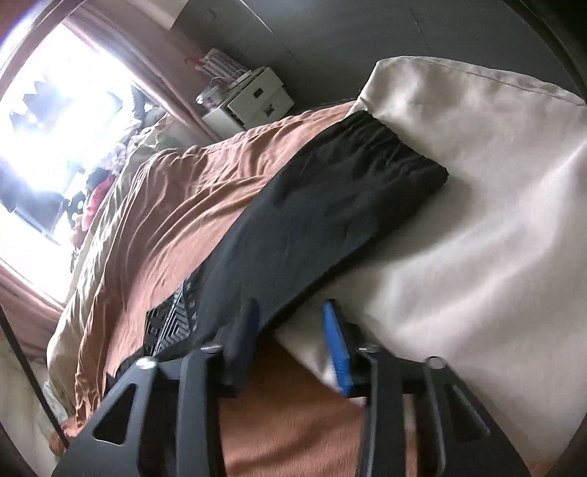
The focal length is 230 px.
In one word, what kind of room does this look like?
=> Bedroom
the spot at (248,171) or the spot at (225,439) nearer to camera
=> the spot at (225,439)
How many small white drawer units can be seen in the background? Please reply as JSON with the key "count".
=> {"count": 1}
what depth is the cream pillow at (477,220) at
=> 11.1cm
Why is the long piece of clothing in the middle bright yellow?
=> The long piece of clothing in the middle is black, not bright yellow.
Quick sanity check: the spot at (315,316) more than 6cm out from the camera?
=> yes
